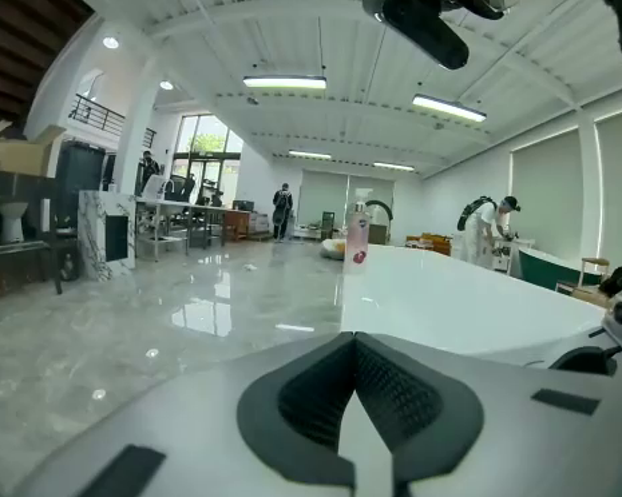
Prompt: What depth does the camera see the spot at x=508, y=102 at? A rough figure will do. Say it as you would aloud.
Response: one hundred sixty-one centimetres

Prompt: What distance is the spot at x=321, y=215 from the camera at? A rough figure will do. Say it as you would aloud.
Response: five hundred fifty-one centimetres

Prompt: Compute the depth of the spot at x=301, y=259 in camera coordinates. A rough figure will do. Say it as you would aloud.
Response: three hundred sixty-four centimetres

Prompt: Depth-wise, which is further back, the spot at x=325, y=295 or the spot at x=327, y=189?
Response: the spot at x=327, y=189

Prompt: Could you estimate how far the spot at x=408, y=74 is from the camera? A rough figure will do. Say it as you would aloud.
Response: one hundred ninety-two centimetres

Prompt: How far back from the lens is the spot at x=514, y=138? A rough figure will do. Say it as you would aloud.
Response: two hundred twenty-five centimetres

